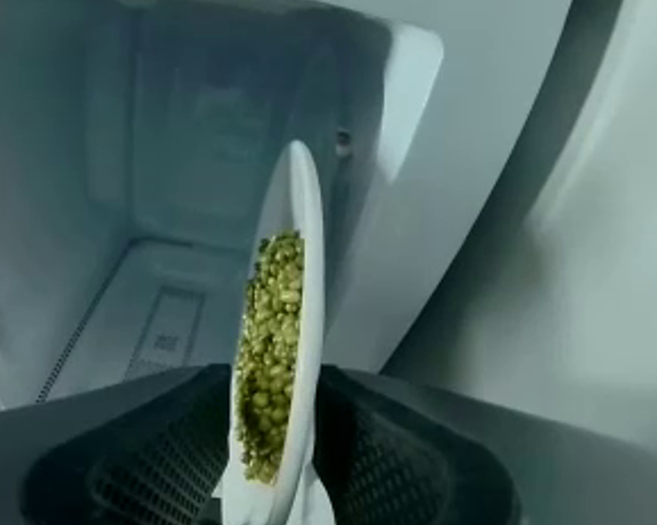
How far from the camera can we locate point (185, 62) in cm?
26.8

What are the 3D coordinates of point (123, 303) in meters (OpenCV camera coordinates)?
(-0.207, 0.048, 0.318)

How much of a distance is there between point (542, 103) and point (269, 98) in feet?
0.875

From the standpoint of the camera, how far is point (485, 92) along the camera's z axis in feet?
0.254

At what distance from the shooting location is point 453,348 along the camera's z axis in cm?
13.3

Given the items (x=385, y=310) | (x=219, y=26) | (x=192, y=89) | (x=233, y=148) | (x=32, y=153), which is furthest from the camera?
(x=233, y=148)

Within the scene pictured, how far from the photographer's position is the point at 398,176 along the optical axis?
0.302 feet

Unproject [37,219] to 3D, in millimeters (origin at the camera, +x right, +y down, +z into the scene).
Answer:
(-206, -24, 193)

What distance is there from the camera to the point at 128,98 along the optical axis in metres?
0.273

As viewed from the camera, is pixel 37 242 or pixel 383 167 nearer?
pixel 383 167

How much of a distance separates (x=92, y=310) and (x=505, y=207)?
33.6 cm

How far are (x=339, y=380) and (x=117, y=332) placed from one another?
0.282 metres

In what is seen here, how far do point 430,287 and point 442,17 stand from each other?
8.2 centimetres

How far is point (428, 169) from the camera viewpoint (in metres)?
0.090

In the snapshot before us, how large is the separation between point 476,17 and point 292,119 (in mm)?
273

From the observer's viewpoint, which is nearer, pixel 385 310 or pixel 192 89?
pixel 385 310

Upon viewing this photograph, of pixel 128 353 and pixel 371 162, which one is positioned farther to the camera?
pixel 128 353

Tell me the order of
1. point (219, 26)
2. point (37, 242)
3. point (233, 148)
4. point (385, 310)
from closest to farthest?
point (385, 310) → point (37, 242) → point (219, 26) → point (233, 148)

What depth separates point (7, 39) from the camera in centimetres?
10.5

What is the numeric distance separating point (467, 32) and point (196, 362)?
0.329 meters

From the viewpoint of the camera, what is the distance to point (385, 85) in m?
0.097

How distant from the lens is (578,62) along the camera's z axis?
82 millimetres

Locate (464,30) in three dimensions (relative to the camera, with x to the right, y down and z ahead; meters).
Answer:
(0.034, -0.052, 0.067)
